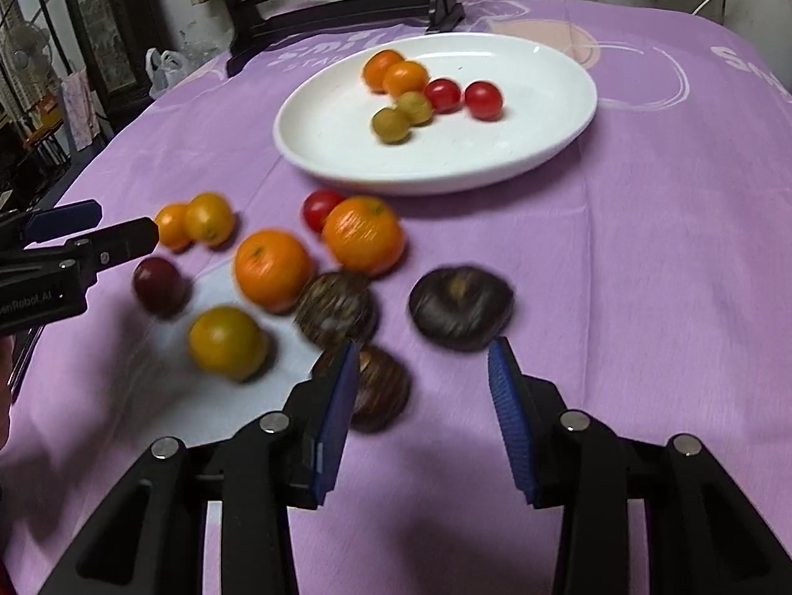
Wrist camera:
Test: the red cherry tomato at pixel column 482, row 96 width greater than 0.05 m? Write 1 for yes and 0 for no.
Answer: 0
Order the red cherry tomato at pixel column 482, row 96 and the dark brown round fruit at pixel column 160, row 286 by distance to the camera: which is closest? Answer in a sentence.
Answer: From the camera's viewpoint, the closer of the red cherry tomato at pixel column 482, row 96 and the dark brown round fruit at pixel column 160, row 286 is the dark brown round fruit.
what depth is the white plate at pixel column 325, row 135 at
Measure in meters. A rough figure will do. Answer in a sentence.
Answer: From the lens, the white plate at pixel column 325, row 135 is about 0.30 m away.
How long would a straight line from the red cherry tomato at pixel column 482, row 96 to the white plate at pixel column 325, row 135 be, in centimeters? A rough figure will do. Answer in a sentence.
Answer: The real-world distance between the red cherry tomato at pixel column 482, row 96 and the white plate at pixel column 325, row 135 is approximately 13 cm.
